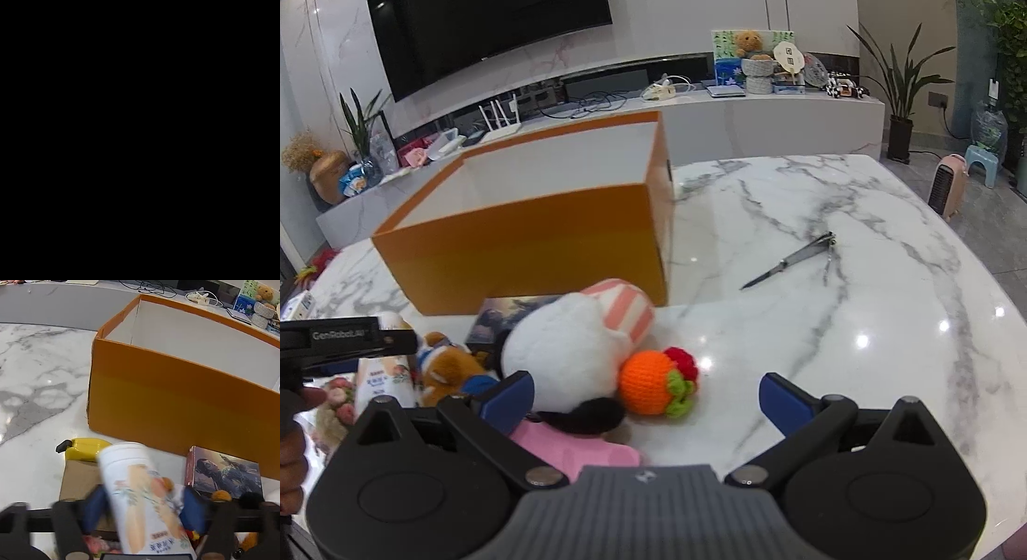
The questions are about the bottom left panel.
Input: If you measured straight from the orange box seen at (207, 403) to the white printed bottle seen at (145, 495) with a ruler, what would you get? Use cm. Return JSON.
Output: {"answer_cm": 11.4}
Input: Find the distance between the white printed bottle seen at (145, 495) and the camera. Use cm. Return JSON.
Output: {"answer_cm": 13.6}
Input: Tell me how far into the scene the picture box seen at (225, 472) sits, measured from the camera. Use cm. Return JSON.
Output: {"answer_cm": 22.9}
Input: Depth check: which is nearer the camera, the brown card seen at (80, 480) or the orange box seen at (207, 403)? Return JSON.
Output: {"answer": "brown card"}
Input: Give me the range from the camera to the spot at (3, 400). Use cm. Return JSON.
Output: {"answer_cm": 27.9}
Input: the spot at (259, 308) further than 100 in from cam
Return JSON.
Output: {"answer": false}
